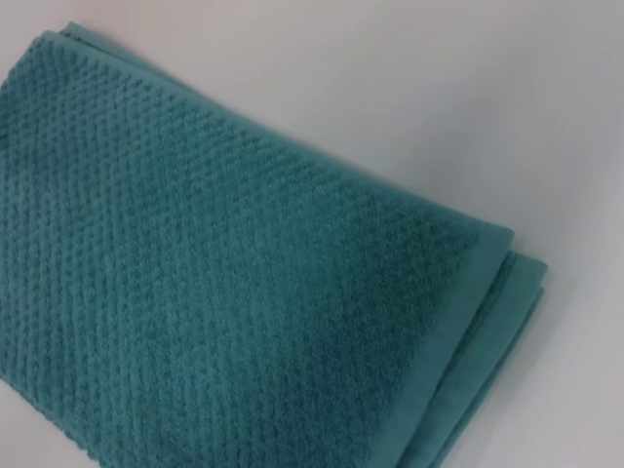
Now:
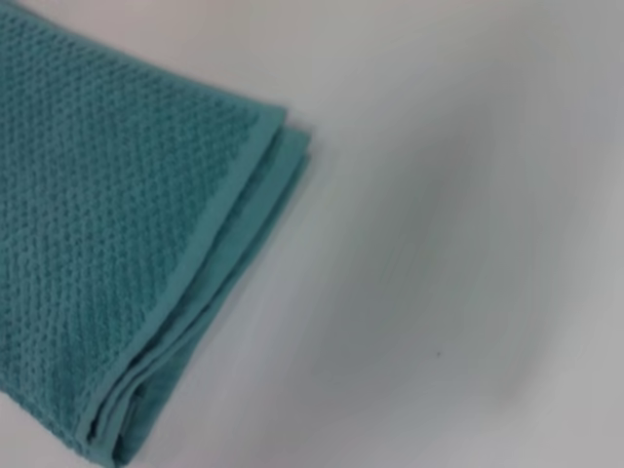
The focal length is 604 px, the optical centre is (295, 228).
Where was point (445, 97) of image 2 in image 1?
[483, 121]
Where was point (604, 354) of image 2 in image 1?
out of view
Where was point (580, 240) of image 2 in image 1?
[613, 270]
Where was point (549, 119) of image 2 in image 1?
[587, 149]
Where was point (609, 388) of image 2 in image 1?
out of view
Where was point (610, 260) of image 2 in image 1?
out of view
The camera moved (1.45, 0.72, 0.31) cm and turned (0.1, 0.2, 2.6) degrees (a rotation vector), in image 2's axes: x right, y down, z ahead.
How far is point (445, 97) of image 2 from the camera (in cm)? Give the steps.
Same point in image 1: (483, 121)
Lens distortion: small
With the camera's turn undone = (483, 121) rotated by (-0.1, -0.2, -2.6) degrees = (476, 114)
Parallax in x = 476 - 445 = 31 px
Pixels from centre = 476 - 295 = 181 px
Depth = (focal length * move right - pixels from centre * move ahead) / parallax = (604 * 1.45 - 181 * 0.31) / 31 = (875.8 - 56.11) / 31 = 819.69 / 31 = 26.4 cm
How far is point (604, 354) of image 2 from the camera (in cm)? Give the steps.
Same point in image 1: out of view, so can't triangulate
Depth by eye: about 25.2 cm
